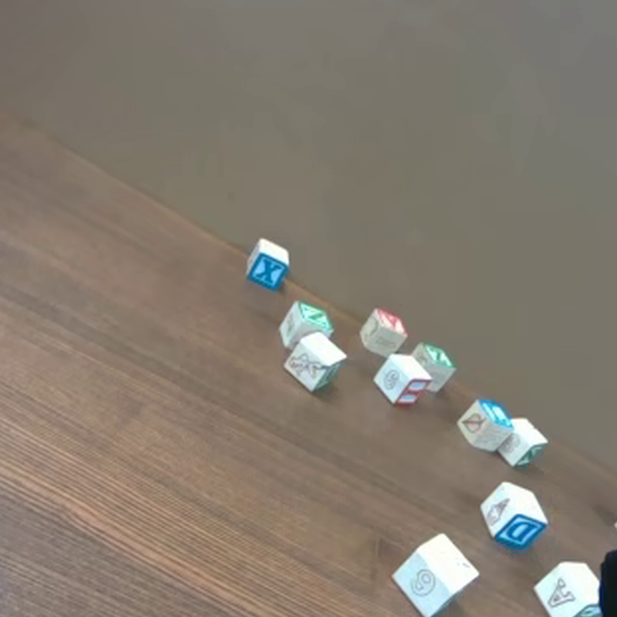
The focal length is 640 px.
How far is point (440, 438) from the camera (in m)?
0.534
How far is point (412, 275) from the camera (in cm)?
61.7
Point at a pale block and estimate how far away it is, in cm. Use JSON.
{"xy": [485, 424], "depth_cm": 54.8}
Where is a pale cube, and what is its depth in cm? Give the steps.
Position in the image: (515, 519)
Endpoints: (494, 538), (532, 495)
Size in the image = √((532 − 494)² + (538 − 495)²) = 57 px
Real size ≈ 4.2 cm
Depth = focal length × real size ÷ size in the image = 640 × 4.2 ÷ 57 = 47.2 cm
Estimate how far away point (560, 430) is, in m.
0.663
